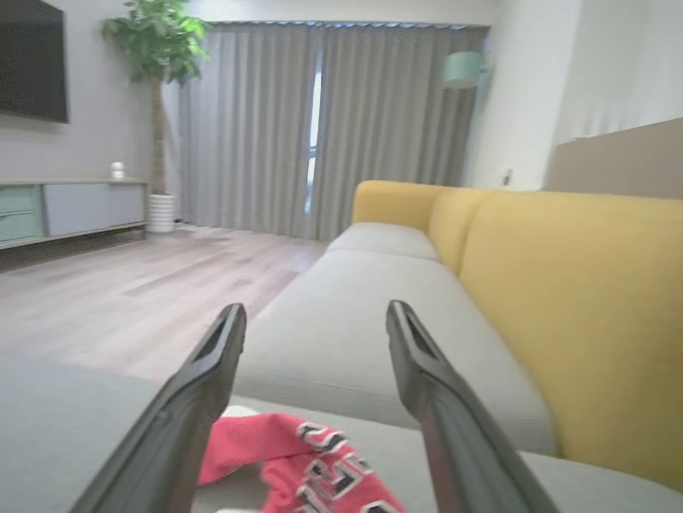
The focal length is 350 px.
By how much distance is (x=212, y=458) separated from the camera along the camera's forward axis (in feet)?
0.898

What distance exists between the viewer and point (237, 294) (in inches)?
72.66

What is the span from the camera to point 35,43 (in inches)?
79.39

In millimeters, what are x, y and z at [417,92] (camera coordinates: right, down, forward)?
(690, -1490, 3404)

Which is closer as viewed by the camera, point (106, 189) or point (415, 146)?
point (106, 189)

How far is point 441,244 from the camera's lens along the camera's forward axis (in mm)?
1963

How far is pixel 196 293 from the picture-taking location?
5.895 ft

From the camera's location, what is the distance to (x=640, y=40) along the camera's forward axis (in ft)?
4.991

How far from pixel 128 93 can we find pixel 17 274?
1.906 meters

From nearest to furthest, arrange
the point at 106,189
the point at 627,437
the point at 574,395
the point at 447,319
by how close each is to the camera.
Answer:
1. the point at 627,437
2. the point at 574,395
3. the point at 447,319
4. the point at 106,189

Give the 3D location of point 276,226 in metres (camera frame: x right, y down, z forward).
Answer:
(-0.706, -0.315, 3.770)

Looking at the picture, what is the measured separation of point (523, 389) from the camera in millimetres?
618

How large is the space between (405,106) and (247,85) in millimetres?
1573

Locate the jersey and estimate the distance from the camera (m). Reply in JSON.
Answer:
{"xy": [311, 462], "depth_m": 0.272}

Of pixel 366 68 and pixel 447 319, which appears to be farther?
pixel 366 68

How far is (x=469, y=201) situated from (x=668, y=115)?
71.5 centimetres

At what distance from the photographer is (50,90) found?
7.020ft

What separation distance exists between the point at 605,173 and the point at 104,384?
4.816 ft
